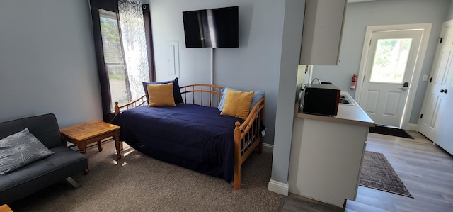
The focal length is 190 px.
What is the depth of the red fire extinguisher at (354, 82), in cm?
412.1
